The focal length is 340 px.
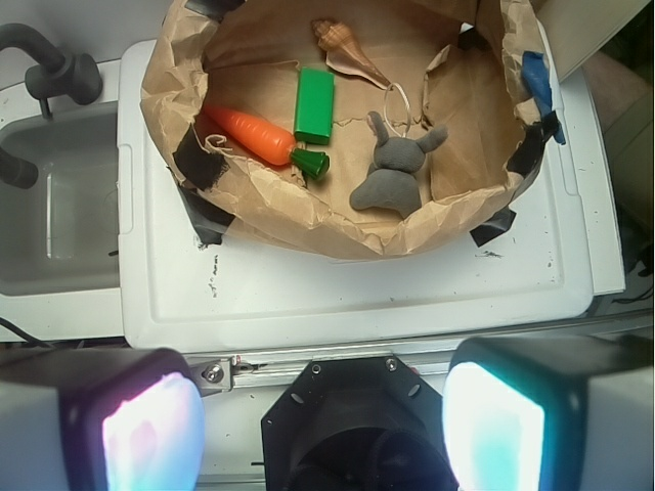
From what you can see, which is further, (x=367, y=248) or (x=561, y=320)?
(x=561, y=320)

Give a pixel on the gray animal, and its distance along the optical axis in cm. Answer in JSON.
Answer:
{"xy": [394, 169], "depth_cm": 25.3}

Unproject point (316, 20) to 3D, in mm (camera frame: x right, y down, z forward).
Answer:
(5, -199, 283)

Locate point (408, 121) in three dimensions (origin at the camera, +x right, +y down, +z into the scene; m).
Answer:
(0.084, -0.112, 0.288)

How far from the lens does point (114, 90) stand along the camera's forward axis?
1.067ft

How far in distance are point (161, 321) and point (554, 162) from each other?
375mm

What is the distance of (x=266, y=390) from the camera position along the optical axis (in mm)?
282

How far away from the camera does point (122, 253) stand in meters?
0.295

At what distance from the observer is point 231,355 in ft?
0.930

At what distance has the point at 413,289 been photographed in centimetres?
28.2

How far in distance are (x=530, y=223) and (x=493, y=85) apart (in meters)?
0.123

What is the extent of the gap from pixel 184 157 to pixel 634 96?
51.1 cm

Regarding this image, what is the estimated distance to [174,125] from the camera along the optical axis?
7.05 inches

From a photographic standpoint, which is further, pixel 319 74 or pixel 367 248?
pixel 319 74

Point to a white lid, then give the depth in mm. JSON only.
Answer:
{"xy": [358, 292], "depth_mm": 284}

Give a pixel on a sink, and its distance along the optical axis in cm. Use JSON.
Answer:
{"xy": [55, 205], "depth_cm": 38.3}

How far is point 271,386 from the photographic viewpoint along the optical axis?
282mm

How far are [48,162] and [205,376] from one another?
12.72 inches

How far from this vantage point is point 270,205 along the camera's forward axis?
16.9 centimetres

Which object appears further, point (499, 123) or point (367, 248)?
point (499, 123)
